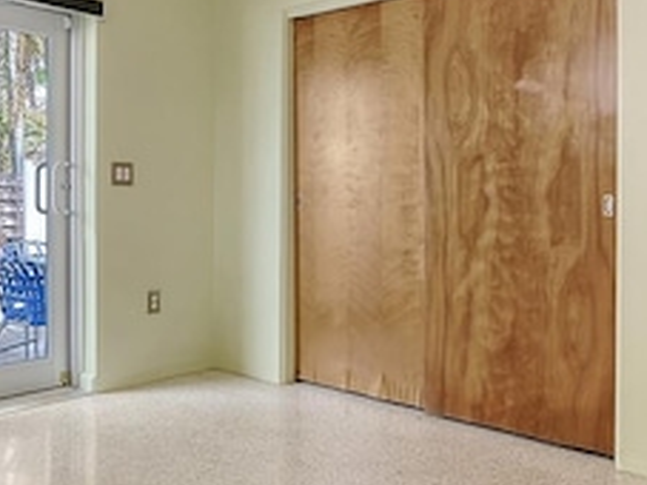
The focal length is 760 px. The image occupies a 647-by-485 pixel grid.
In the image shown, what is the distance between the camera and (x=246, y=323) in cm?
442

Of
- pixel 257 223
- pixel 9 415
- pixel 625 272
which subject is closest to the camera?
pixel 625 272

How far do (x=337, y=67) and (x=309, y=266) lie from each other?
110 cm

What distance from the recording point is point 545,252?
3.23 m

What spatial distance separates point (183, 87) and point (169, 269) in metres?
1.05

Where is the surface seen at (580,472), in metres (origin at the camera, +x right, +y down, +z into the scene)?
(0.97, 0.85, 2.95)

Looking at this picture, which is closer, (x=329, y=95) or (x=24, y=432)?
(x=24, y=432)

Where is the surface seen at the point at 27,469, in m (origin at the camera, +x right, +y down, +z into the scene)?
(-1.11, 0.84, 2.90)

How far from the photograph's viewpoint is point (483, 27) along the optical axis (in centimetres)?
335

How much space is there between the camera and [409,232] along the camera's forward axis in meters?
3.76

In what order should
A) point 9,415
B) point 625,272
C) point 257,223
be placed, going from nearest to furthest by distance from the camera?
point 625,272
point 9,415
point 257,223

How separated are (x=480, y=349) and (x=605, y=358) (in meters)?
0.58

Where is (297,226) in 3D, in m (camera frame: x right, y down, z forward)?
(-0.14, -0.10, 4.24)

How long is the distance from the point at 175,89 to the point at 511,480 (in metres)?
2.70

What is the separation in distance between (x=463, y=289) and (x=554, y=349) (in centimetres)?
49

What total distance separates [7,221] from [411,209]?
6.48 feet

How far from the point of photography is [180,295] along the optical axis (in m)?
4.37

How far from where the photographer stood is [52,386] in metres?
3.97

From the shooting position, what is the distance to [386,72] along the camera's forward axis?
3.77 m

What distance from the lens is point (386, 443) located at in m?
3.26

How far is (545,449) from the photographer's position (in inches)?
126
